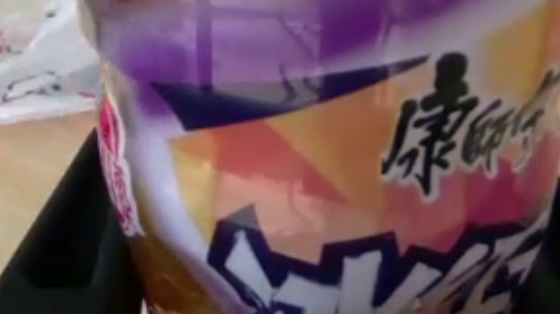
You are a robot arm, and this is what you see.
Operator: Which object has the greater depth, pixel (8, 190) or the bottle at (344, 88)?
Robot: Pixel (8, 190)
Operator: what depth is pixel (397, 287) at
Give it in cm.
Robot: About 7.4 cm
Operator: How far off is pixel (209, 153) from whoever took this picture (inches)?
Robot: About 2.7 in
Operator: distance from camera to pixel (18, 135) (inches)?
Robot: About 13.4 in
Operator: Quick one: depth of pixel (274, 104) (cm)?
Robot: About 6.3 cm
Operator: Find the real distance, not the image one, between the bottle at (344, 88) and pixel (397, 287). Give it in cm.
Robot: About 2.6 cm
